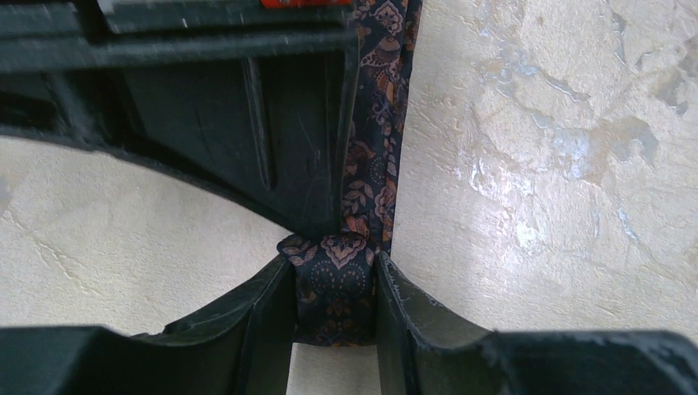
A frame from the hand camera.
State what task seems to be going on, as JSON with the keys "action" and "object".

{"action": "gripping and handling", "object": "patterned fabric"}

dist pixel (528, 256) to the spot at pixel (337, 288)? In centimeters, please.

8.7 cm

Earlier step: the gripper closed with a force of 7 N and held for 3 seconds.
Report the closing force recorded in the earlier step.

7 N

Is the separation between pixel (37, 291) and the camera under 26 cm?

Yes

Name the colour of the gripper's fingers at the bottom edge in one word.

Black

Find the depth of pixel (346, 291). In centimeters, please.

12.7 cm

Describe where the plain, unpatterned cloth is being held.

The cloth isn't plain; it has a floral pattern, and its lower end is between the gripper's fingers.

Does pixel (131, 99) or the spot at pixel (337, 288) sit farther from the camera?

The spot at pixel (337, 288)

